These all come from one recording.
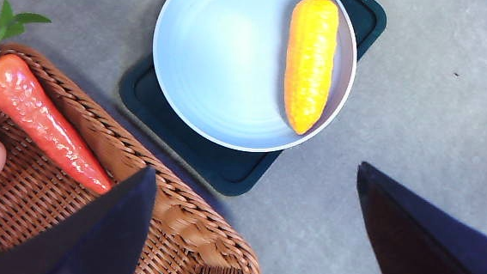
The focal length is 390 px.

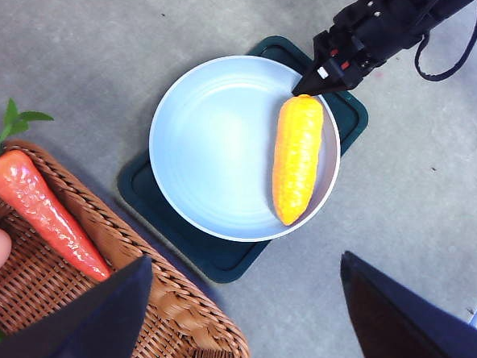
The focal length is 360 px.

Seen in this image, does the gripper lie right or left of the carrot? Right.
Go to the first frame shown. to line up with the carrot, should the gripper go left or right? Left.
